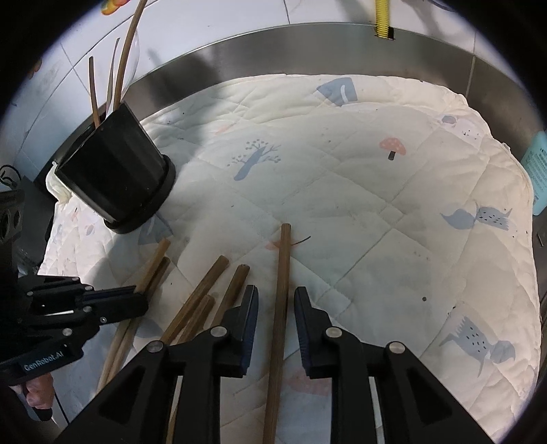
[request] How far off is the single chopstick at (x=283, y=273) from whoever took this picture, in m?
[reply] 0.130 meters.
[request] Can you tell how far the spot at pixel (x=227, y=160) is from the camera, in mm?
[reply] 202 millimeters.
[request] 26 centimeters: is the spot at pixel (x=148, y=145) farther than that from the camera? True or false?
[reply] False.
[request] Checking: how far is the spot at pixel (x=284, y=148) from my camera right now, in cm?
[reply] 19.1 centimeters.
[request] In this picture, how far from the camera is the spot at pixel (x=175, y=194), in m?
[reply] 0.198 meters.
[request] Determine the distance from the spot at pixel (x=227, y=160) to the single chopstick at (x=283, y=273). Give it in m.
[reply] 0.135 meters.
